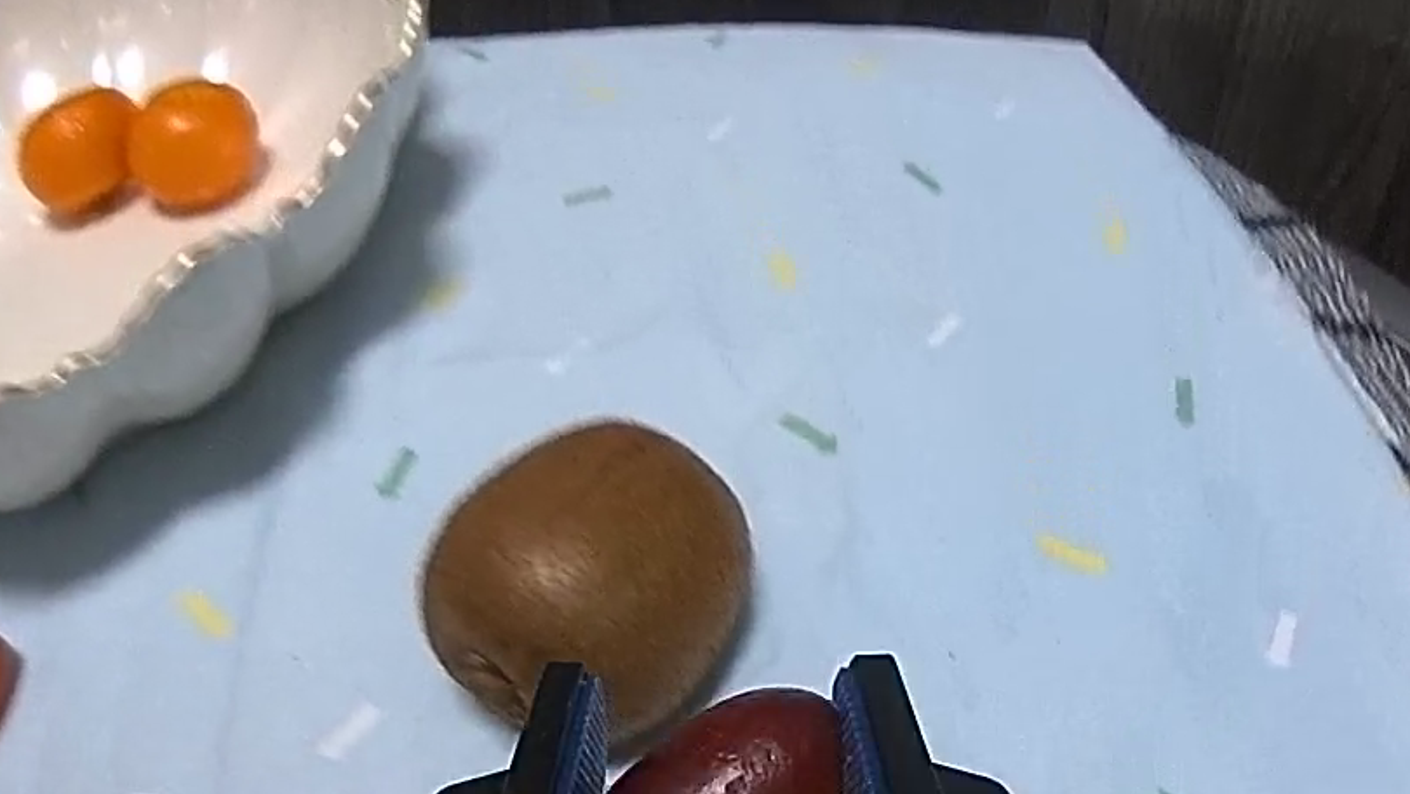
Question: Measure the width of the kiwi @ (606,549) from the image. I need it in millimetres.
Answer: 52 mm

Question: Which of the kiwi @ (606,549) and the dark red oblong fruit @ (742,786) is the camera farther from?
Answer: The kiwi

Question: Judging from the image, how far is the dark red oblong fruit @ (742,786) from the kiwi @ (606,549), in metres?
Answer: 0.078 m

